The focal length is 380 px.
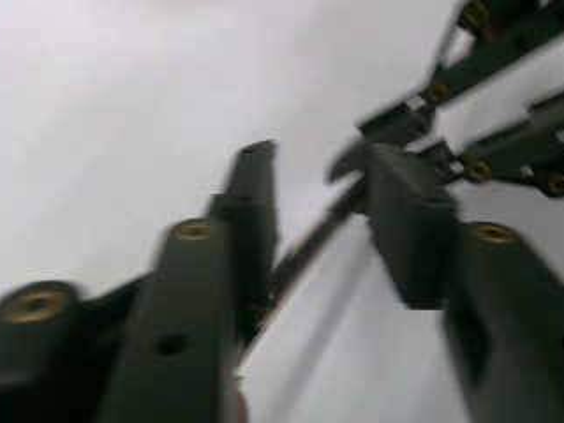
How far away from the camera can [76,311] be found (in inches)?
2.52

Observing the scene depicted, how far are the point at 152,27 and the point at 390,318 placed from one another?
21.0 cm

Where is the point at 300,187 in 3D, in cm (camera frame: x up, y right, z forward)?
(1.2, 1.0, 20.0)

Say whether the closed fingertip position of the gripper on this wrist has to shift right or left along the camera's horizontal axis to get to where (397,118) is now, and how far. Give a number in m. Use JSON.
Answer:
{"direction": "right", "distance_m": 0.029}

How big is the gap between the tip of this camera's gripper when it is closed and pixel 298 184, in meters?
0.093

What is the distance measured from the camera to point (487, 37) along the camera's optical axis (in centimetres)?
10.8

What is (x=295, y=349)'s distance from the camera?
17.4 centimetres

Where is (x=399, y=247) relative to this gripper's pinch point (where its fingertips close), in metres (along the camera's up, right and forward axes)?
(-0.013, 0.018, -0.017)

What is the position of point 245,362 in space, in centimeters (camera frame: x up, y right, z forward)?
(-6.7, -1.6, 17.2)

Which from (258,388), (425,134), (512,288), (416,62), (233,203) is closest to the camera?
(512,288)

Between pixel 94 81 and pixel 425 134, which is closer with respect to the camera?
pixel 425 134

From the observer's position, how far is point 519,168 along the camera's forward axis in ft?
0.386

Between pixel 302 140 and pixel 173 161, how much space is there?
69 mm

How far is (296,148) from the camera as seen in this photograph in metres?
0.207

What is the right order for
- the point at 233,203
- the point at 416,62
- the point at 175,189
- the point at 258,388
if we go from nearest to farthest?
the point at 233,203, the point at 258,388, the point at 175,189, the point at 416,62

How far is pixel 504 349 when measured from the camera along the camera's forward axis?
2.10 inches

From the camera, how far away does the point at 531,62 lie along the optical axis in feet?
0.776

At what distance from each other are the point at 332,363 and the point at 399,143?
10.4 cm

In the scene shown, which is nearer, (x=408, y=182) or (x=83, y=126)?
(x=408, y=182)

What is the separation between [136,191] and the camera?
196mm

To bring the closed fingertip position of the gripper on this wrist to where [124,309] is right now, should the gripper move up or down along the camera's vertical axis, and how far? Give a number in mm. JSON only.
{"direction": "down", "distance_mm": 23}

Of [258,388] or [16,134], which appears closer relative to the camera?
[258,388]

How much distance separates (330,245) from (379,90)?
3.91 inches

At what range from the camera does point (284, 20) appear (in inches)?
9.23

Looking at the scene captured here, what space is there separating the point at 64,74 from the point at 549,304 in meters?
0.243

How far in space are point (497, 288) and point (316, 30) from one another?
0.695ft

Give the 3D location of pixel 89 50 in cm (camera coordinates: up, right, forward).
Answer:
(9.1, -10.9, 22.1)
